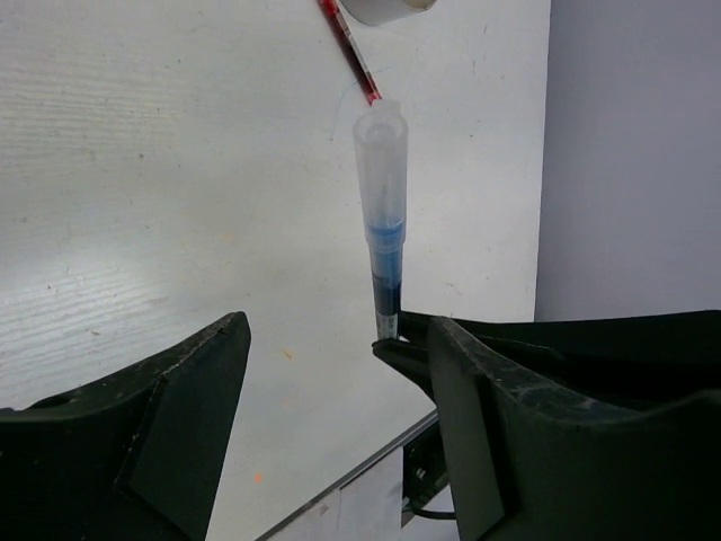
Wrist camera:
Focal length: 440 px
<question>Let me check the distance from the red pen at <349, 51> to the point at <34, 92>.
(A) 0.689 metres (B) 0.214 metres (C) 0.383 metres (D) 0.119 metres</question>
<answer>B</answer>
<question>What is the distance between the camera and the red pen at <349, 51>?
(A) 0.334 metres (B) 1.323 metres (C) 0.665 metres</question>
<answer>A</answer>
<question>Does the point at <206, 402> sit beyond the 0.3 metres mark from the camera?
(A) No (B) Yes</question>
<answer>A</answer>
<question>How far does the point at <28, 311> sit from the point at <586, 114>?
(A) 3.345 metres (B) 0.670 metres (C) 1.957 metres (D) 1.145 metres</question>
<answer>B</answer>
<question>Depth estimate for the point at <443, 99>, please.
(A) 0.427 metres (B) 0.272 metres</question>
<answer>A</answer>
